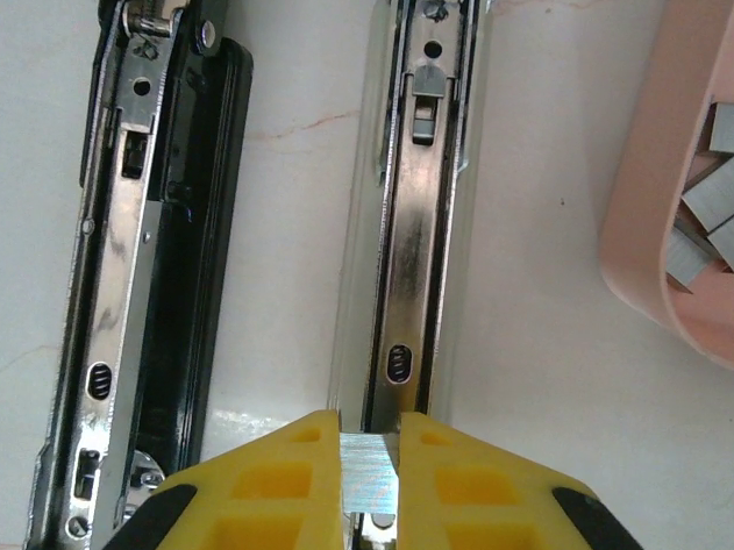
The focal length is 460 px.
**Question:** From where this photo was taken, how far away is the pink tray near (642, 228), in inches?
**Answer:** Maybe 3.7 inches.

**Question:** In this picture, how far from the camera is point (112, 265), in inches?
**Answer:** Around 4.3 inches.

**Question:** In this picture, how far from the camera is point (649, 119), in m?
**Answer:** Depth: 0.109 metres.

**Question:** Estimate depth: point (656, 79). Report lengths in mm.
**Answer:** Its depth is about 111 millimetres.

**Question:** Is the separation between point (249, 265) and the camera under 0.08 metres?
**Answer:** No

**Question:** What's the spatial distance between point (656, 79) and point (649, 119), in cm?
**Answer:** Somewhere around 1.1 centimetres.

